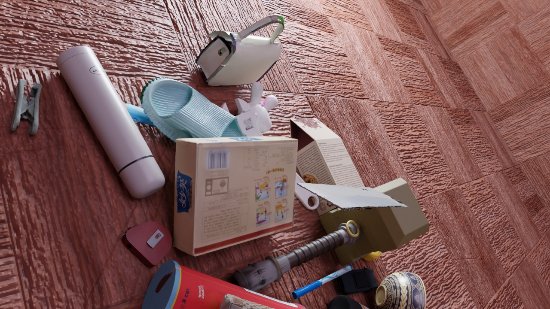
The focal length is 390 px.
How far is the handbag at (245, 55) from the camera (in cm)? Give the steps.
Edge pixels: (200, 67), (280, 43)
Physical size parallel to the image plane ≈ 16.0 cm
Size in the image = √((280 - 200)² + (67 - 43)²) = 84 px
Distance = focal length · physical size / size in the image = 390 · 16.0 / 84 = 74.3 cm
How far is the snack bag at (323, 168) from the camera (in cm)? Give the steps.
Edge pixels: (291, 117), (334, 208)
Physical size parallel to the image plane ≈ 21.2 cm
Size in the image = √((334 - 291)² + (208 - 117)²) = 101 px
Distance = focal length · physical size / size in the image = 390 · 21.2 / 101 = 81.9 cm
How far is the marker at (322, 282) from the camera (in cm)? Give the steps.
Edge pixels: (292, 296), (351, 265)
Physical size parallel to the image plane ≈ 11.6 cm
Size in the image = √((351 - 292)² + (296 - 265)²) = 67 px
Distance = focal length · physical size / size in the image = 390 · 11.6 / 67 = 67.5 cm
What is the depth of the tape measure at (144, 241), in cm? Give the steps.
Edge pixels: (128, 228), (162, 259)
Physical size parallel to the image plane ≈ 6.0 cm
Size in the image = √((162 - 128)² + (259 - 228)²) = 46 px
Distance = focal length · physical size / size in the image = 390 · 6.0 / 46 = 50.9 cm
